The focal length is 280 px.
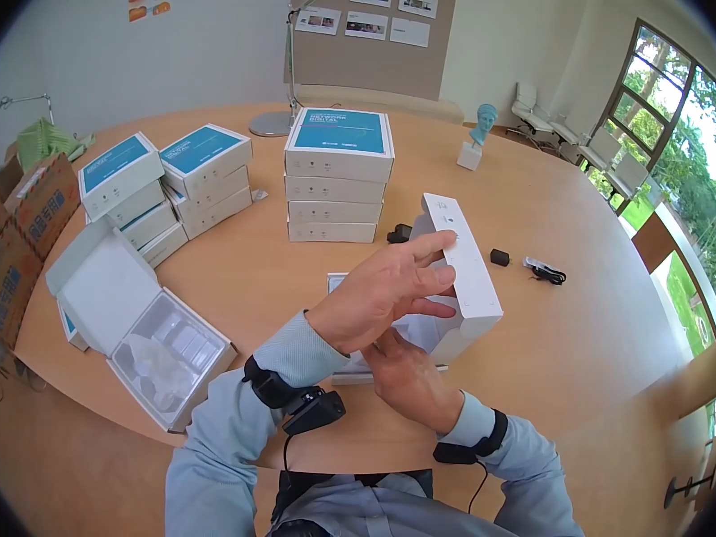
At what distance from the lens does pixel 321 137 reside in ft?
1.380

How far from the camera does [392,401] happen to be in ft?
0.962

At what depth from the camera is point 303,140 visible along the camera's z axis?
41.5 cm

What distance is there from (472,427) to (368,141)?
45.2 centimetres

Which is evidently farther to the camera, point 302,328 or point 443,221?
point 443,221

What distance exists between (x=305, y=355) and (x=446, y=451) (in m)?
0.256

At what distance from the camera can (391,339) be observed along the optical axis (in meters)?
0.314

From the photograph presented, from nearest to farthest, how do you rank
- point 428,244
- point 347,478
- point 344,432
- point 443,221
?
point 428,244, point 443,221, point 344,432, point 347,478

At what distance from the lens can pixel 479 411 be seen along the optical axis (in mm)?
286

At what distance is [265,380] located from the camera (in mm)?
232

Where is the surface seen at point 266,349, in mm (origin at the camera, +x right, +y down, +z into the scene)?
(-82, 73, 231)

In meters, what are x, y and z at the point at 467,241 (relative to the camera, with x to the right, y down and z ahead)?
(0.125, -0.031, 0.296)

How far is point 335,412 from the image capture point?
0.783ft

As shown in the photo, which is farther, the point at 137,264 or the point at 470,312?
the point at 137,264

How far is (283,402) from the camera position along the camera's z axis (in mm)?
241

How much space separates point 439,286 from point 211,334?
34.2cm

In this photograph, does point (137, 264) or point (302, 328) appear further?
point (137, 264)

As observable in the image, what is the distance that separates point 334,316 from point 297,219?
1.083ft

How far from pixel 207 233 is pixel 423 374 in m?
0.516

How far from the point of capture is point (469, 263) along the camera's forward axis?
274 millimetres

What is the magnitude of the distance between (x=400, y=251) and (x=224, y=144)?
1.491 feet

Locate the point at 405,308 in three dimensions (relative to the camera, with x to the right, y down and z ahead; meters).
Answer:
(0.049, 0.041, 0.280)

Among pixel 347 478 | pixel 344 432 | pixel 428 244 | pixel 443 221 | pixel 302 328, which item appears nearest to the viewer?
pixel 302 328
